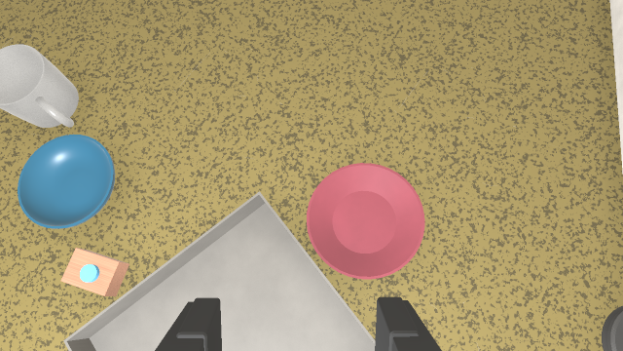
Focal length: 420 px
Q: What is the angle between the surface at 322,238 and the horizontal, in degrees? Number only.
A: 34
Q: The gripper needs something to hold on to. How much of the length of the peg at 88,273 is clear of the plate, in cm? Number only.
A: 0.6
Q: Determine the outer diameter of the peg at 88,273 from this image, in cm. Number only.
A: 2.1
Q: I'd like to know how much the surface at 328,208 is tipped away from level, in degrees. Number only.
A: 30
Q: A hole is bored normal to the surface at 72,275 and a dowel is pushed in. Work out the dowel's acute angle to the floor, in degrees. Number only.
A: 90
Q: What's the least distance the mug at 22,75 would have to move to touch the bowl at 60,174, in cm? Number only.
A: 1.1
